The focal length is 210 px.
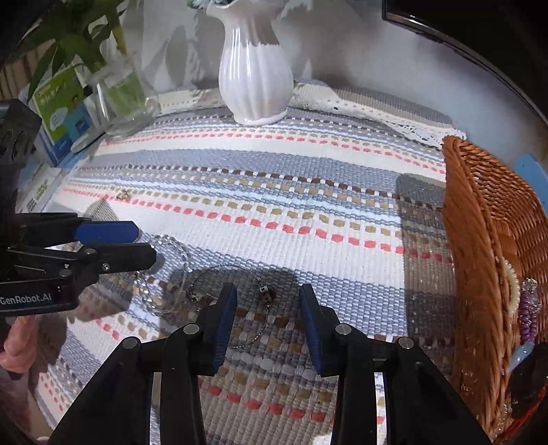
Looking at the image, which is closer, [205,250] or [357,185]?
[205,250]

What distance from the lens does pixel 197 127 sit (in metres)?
0.272

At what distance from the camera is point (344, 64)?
0.245m

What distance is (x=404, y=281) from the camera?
12.6 cm

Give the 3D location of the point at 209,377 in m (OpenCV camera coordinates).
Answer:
(-0.037, 0.088, 0.105)

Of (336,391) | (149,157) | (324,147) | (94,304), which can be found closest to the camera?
(336,391)

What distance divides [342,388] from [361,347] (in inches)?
0.79

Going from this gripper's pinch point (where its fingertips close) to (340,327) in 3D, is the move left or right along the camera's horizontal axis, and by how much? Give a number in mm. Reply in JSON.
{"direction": "right", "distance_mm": 28}

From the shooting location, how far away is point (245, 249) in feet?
0.504

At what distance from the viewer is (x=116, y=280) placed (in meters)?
0.146

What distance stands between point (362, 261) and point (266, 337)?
8.4 cm

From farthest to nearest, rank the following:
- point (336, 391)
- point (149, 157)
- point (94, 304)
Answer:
point (149, 157), point (94, 304), point (336, 391)

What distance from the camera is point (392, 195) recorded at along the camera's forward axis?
169 mm

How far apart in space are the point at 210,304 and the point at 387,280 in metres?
0.122

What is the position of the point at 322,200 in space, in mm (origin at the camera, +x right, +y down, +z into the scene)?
(44, -29, 171)

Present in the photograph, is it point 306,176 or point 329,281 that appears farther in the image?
point 306,176

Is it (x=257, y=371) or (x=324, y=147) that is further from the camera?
(x=324, y=147)

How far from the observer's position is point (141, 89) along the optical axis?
0.268 metres

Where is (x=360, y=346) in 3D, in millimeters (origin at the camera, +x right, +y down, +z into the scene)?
(33, 41, 65)

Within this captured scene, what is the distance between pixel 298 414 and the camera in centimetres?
8.8

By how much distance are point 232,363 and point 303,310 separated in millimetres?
55

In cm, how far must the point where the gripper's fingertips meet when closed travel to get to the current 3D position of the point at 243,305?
2.0

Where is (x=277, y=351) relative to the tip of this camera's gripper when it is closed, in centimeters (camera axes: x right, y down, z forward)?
(0.3, 3.3, -1.7)

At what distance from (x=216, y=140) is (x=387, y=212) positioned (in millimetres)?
211

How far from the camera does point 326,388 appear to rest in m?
0.096

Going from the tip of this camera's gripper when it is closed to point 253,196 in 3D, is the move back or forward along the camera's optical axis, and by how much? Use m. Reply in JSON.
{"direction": "forward", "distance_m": 0.052}

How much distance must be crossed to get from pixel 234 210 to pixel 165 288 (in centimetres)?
8.4
